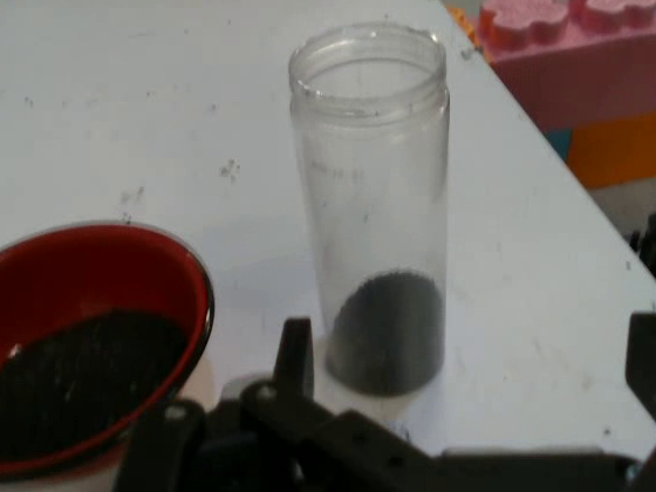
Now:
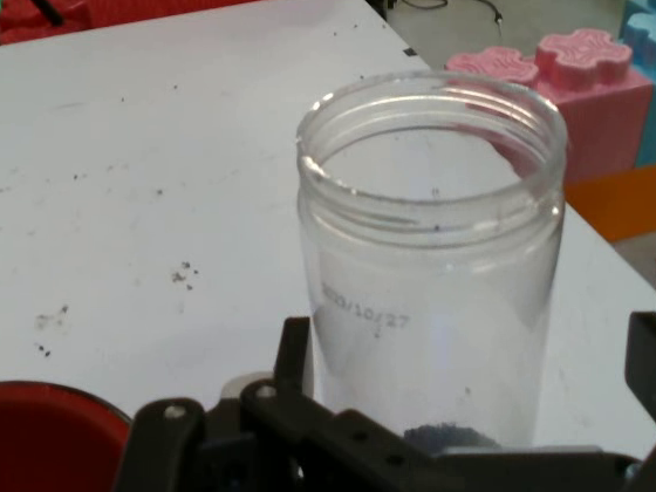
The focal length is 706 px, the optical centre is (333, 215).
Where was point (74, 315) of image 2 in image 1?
[148, 195]
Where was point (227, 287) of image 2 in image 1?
[261, 180]
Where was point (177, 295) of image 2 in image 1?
[223, 185]
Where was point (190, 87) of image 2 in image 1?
[241, 22]
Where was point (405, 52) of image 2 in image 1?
out of view
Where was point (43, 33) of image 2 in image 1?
out of view
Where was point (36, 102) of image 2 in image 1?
[116, 31]
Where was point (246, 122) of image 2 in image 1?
[285, 53]
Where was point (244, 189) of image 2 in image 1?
[279, 107]
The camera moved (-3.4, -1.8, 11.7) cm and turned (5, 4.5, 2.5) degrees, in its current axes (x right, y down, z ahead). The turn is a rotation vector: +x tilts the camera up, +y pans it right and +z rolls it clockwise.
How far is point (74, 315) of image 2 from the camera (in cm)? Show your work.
Same point in image 1: (148, 195)
Lens distortion: small
With the camera's turn undone = (148, 195) rotated by (-5, -4.5, -2.5) degrees = (88, 266)
Shift in y = 266 - 315 = -49 px
Pixels from centre = 266 - 215 = 51 px
Depth = (focal length * move down - pixels from centre * move ahead) / shift = (706 * (-1.8) - 51 * 11.7) / (-49) = (-1270.8 - 596.7) / (-49) = -1867.5 / (-49) = 38.1 cm
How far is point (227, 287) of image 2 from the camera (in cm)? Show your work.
Same point in image 1: (261, 180)
Lens distortion: small
With the camera's turn undone = (261, 180) rotated by (-5, -4.5, -2.5) degrees = (204, 246)
Shift in y = 246 - 287 = -41 px
Pixels from centre = 246 - 215 = 31 px
Depth = (focal length * move down - pixels from centre * move ahead) / shift = (706 * (-1.8) - 31 * 11.7) / (-41) = (-1270.8 - 362.7) / (-41) = -1633.5 / (-41) = 39.8 cm
